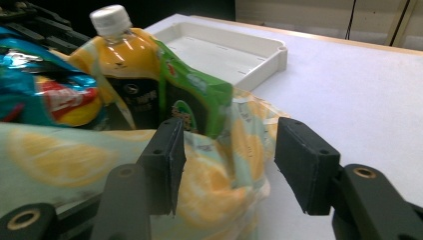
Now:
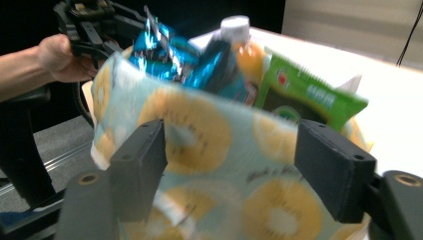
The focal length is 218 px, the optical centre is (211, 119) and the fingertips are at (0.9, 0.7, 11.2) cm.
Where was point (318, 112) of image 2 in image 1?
[201, 100]
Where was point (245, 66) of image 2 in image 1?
[123, 61]
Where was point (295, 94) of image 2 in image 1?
[183, 83]
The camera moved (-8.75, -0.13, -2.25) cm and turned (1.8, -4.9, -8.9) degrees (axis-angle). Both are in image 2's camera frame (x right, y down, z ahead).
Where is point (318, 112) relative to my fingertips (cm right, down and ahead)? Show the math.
Same point in image 1: (201, 100)
Lens distortion: small
Without the rotation = (201, 100) rotated by (-1.8, 4.9, 8.9) degrees = (222, 107)
Parallax in x = 222 - 318 = -96 px
Pixels from centre = 222 - 211 = 11 px
Depth = (focal length · move right - pixels from centre · move ahead) / parallax = (218 · (-8.75) - 11 · (-2.25)) / (-96) = (-1907.5 - (-24.75)) / (-96) = -1882.75 / (-96) = 19.6 cm
Right of the camera = (x - centre x) · depth / focal length = (318 - 211) · 19.6 / 218 = 9.6 cm
Down from the camera = (y - centre y) · depth / focal length = (112 - 119) · 19.6 / 218 = -0.6 cm
From the fingertips = (right, down, depth) - fingertips = (9.6, -0.6, 19.6) - (0.9, 0.7, 11.2) = (8.7, -1.3, 8.4) cm
Between the fingers? no
